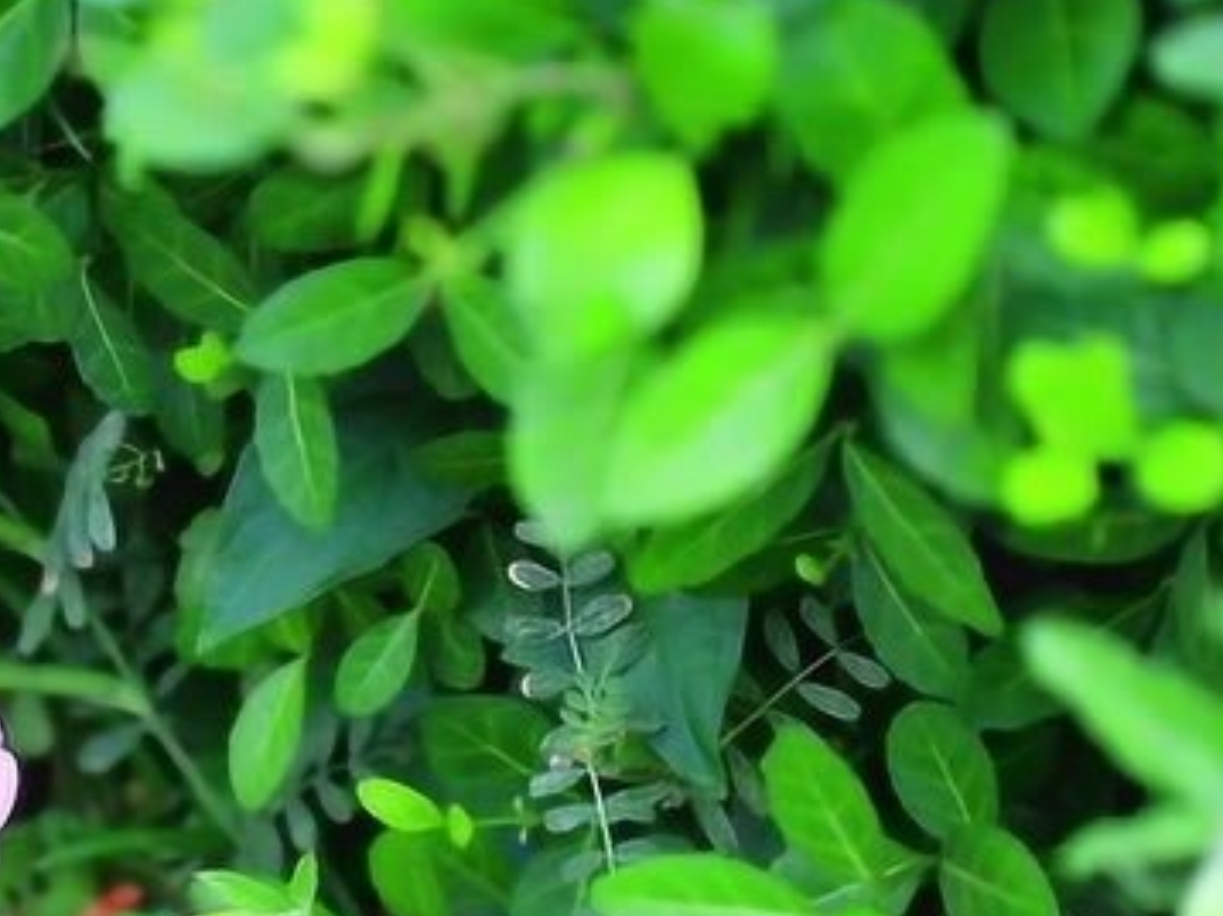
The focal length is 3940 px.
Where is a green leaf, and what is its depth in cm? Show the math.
Pixel: (333, 555)
Edge pixels: (199, 613), (415, 463)
Apparent span = √((415 - 199)² + (613 - 463)²) = 263 px
Actual span ≈ 4.9 cm
Depth = focal length × actual span / apparent span = 3940 × 4.9 / 263 = 73.4 cm
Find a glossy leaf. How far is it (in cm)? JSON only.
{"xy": [705, 910], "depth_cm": 66.1}
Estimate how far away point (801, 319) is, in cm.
57.5
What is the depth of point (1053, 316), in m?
0.600
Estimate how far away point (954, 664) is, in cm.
69.2
